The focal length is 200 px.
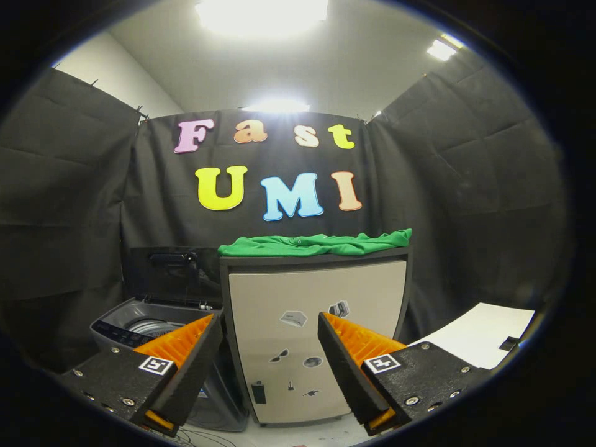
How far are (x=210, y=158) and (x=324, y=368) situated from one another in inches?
53.50

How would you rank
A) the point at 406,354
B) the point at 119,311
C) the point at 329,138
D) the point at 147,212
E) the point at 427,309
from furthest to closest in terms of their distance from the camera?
the point at 329,138 → the point at 147,212 → the point at 427,309 → the point at 119,311 → the point at 406,354

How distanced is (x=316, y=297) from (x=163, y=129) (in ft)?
5.04

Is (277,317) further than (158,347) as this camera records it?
Yes

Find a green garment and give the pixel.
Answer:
[315, 244]

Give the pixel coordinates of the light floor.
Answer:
(268, 434)

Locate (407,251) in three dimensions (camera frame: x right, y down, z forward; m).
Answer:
(0.223, 0.060, 0.365)

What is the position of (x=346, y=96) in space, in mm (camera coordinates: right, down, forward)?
(776, -2113, 2348)

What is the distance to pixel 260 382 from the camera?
13.11 inches

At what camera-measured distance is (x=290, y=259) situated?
1.141ft

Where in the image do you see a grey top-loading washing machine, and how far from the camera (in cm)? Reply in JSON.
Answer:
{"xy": [122, 326], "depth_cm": 39.2}

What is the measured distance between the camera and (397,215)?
3.631 feet

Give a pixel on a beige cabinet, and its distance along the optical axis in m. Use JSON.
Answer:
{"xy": [315, 292], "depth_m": 0.351}

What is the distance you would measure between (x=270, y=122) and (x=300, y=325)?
146.1 cm

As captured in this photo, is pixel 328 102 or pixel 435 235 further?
pixel 328 102

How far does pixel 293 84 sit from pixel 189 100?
1.54 metres

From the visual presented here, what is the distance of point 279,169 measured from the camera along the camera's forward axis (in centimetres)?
123.9

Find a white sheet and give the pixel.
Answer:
[482, 338]

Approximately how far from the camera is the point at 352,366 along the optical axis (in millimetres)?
72

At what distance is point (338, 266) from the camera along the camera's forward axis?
359 millimetres

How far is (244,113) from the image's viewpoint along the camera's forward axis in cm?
128.7

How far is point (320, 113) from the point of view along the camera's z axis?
4.653ft
